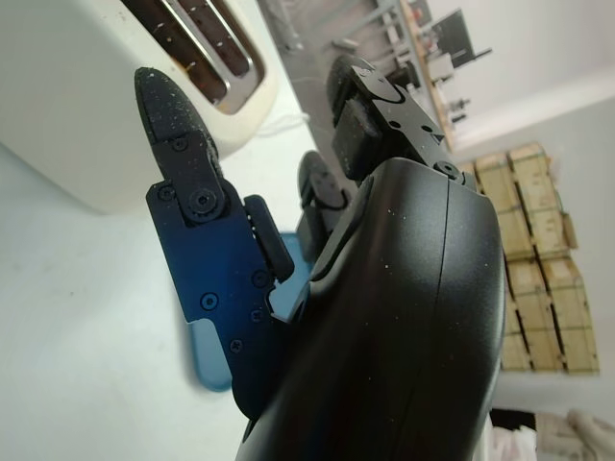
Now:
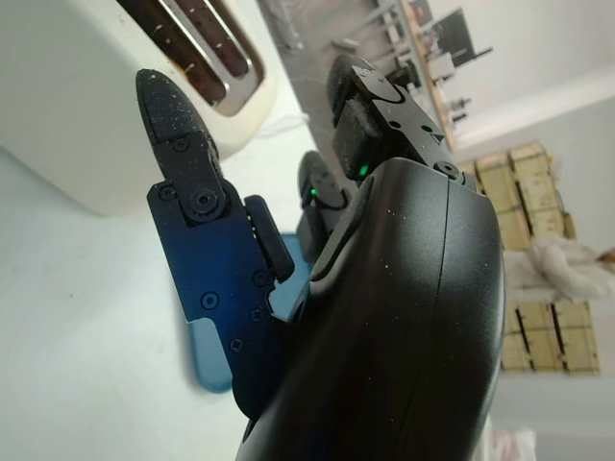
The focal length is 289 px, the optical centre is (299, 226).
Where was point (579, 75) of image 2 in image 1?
[579, 76]
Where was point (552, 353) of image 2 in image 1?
[551, 354]
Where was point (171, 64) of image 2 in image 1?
[172, 62]
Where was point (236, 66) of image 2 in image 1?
[237, 65]
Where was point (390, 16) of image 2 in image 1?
[390, 17]
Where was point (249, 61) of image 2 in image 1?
[250, 60]
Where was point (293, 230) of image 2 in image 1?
[293, 230]
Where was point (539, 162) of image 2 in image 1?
[538, 163]
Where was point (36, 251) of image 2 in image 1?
[37, 249]
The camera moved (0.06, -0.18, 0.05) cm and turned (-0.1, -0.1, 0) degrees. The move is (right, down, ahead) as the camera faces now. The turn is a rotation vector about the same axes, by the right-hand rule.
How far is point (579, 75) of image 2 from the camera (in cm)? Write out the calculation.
In image 1: (579, 76)
Lens distortion: too large to triangulate
Estimated depth ≈ 233.9 cm
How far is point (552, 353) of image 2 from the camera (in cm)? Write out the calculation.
In image 1: (551, 354)
Lens distortion: small
Corrected for the turn = (551, 354) rotated by (0.1, 0.1, 0) degrees = (552, 354)
Shift in y = 354 - 353 = 1 px, too small to triangulate
Estimated depth ≈ 244.7 cm
